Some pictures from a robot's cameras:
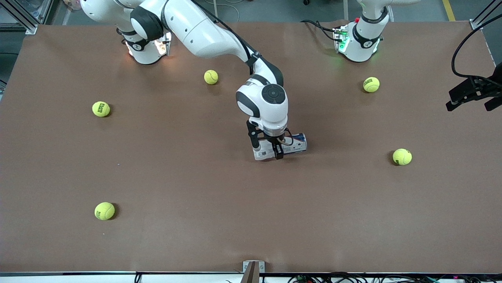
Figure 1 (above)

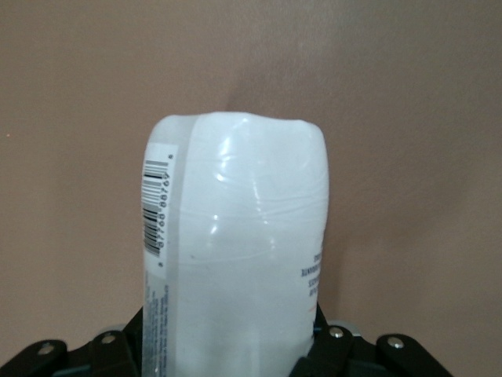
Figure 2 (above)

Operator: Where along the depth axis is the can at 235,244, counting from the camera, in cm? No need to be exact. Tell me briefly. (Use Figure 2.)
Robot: 10 centimeters from the camera.
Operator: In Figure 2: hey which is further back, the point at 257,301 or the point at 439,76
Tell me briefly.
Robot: The point at 439,76 is the farther one.
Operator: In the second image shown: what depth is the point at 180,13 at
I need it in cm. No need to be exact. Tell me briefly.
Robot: 18 centimeters from the camera.
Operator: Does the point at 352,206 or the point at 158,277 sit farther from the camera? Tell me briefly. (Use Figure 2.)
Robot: That's the point at 352,206.
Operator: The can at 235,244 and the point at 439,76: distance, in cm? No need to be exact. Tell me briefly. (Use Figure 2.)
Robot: It comes to 15 centimeters.
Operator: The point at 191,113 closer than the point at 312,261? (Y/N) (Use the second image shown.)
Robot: N
